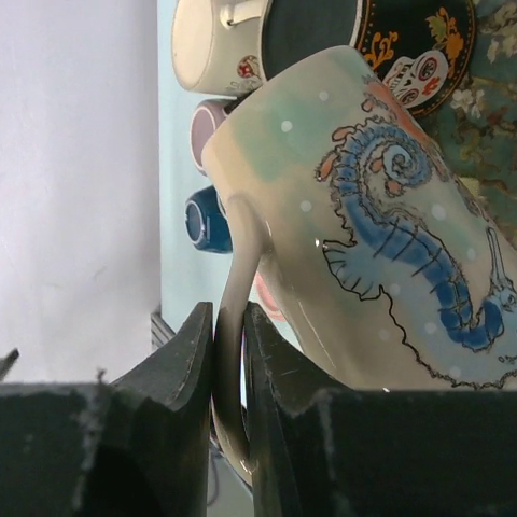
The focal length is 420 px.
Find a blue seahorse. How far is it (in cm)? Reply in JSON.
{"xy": [375, 153], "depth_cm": 14.4}
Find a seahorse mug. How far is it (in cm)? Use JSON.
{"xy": [402, 290], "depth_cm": 13.7}
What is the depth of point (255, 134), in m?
0.143
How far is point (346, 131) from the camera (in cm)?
14.4
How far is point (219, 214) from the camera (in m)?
0.431
